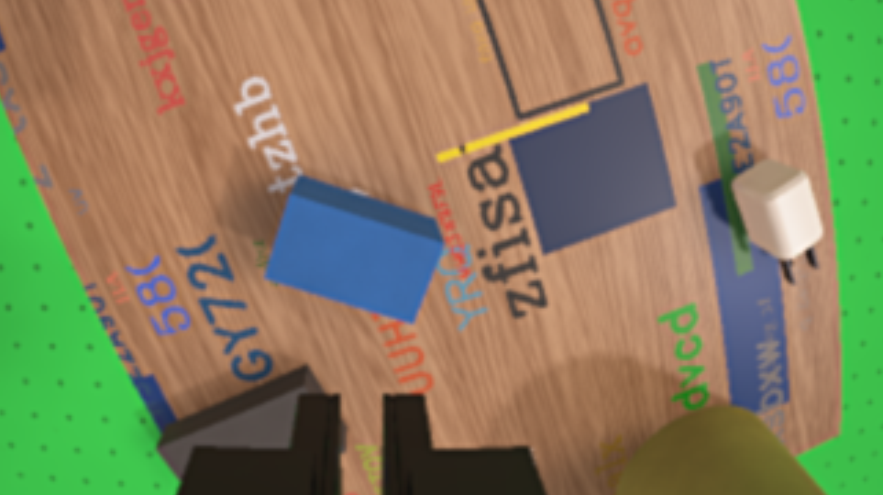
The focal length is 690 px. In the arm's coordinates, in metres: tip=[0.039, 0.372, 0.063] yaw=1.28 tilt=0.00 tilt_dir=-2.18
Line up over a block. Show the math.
Block: at (356, 248)
Where the gripper would land: (362, 237)
Gap right in the picture ≈ -0.002 m
Gap up in the picture ≈ -0.004 m
Picture right, in the arm's axes = (cos(yaw), sin(yaw)) = (cos(1.28), sin(1.28)) = (0.287, 0.958)
Picture up, in the arm's axes = (-sin(yaw), cos(yaw)) = (-0.958, 0.287)
Move = gap right × picture right + gap up × picture up = -0.002 × (0.287, 0.958) + (-0.004) × (-0.958, 0.287) = (0.003, -0.003) m
Goal = tip + move = (0.039, 0.372) + (0.003, -0.003) = (0.042, 0.369) m
Length of the move = √(0.003² + (-0.003)²) = 0.004 m
Lined up before the move (within 0.02 m)? 0.004 < 0.02, so yes
